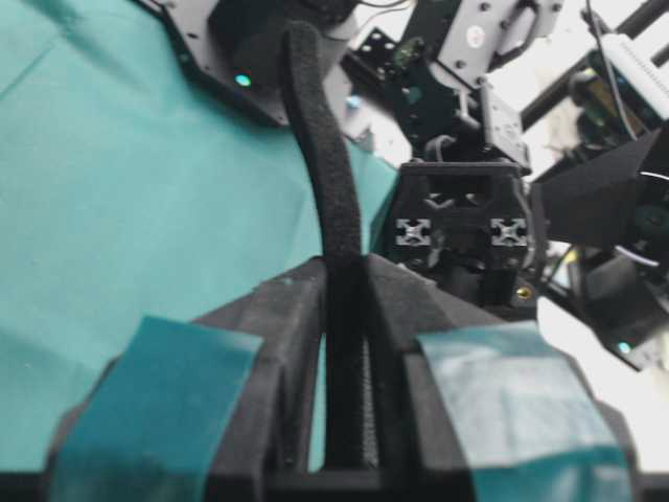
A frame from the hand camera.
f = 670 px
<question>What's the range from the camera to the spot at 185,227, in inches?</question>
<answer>I'd say 18.4in.</answer>
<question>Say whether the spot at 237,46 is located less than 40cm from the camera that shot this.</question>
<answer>no</answer>
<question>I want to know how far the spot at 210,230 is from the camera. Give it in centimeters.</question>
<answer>Close to 48.3cm.</answer>
